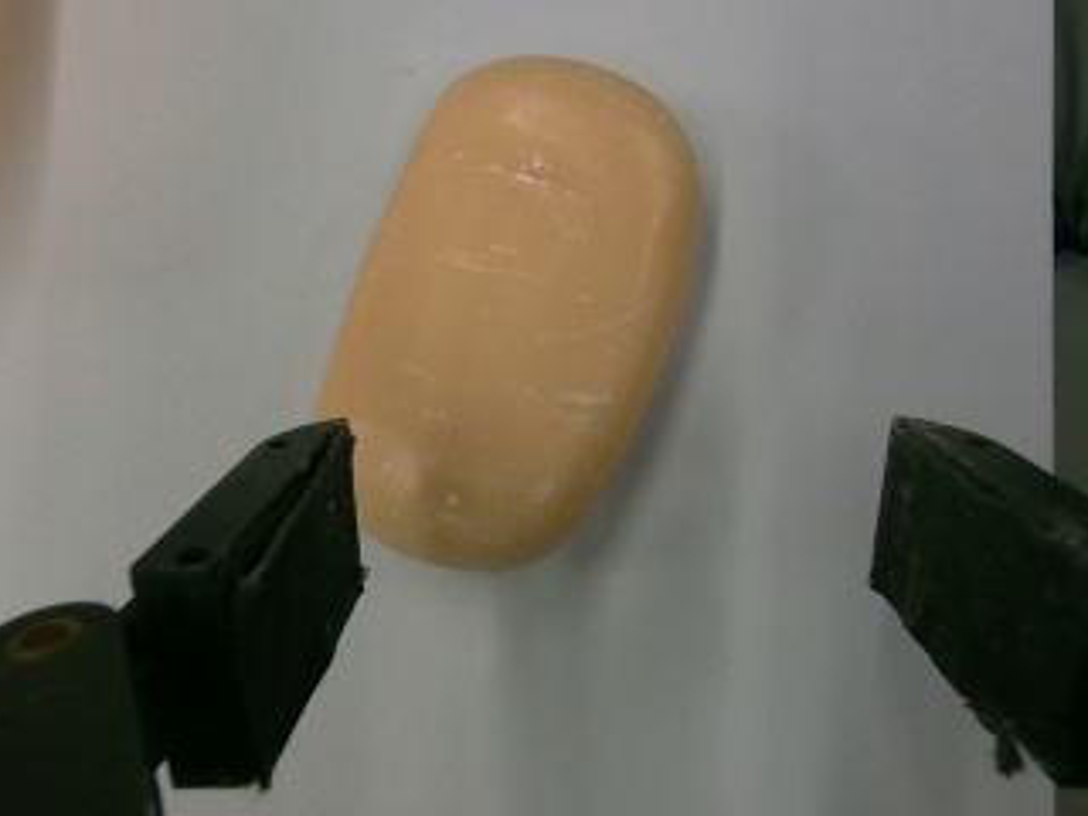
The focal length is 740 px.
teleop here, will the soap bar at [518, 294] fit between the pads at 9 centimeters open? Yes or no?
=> yes
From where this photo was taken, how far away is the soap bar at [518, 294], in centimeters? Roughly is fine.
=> 13 centimeters
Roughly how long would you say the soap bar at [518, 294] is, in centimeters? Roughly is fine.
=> 9 centimeters
